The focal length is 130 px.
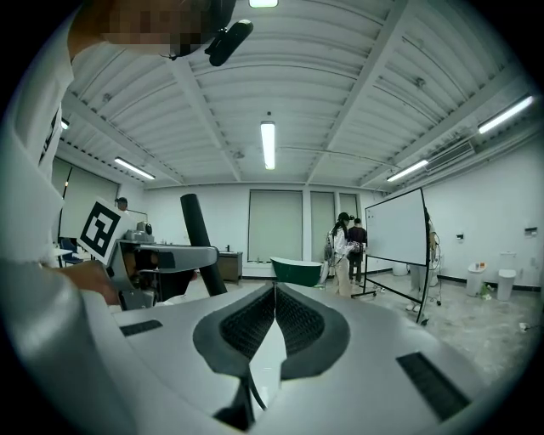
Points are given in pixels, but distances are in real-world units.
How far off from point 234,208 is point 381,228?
3842 millimetres

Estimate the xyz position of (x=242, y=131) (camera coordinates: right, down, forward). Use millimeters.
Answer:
(-603, -1708, 2249)

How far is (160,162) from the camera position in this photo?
2.962 metres

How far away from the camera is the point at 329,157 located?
288.8 centimetres

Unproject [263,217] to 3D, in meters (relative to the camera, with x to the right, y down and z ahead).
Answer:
(-0.279, 0.034, 3.958)

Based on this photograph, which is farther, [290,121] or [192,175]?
[192,175]

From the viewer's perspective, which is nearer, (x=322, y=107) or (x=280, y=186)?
(x=322, y=107)

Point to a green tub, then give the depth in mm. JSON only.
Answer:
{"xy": [298, 270], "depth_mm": 2852}

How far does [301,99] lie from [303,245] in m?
3.578

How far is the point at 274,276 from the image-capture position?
3.555 meters

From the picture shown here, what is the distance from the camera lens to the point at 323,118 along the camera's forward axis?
1845 millimetres

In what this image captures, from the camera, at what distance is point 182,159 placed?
9.911 feet

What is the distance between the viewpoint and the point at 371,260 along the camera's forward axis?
11.088 feet

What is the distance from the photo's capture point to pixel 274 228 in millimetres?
3915

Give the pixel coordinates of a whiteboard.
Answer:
[397, 233]

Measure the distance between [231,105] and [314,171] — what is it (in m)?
2.459

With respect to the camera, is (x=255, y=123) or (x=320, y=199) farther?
(x=320, y=199)

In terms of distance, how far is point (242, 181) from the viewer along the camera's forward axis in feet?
12.809

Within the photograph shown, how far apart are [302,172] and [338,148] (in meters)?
1.353
